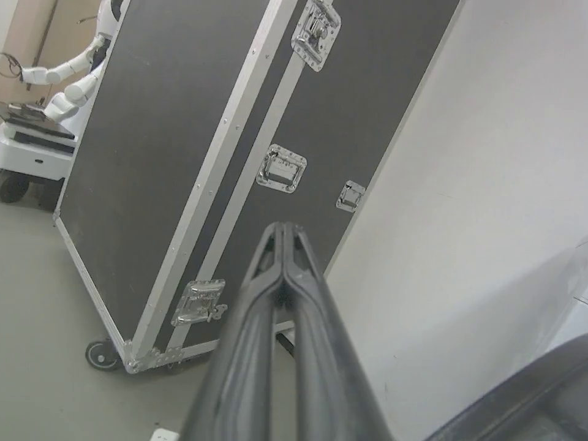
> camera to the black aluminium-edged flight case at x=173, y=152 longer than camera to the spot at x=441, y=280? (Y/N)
N
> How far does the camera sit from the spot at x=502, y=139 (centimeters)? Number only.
94.2
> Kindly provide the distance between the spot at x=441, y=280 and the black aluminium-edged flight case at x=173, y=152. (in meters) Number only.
0.913
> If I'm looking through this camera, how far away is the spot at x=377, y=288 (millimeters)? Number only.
1125
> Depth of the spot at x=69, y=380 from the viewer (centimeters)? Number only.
76.2
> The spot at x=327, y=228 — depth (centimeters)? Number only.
107.0
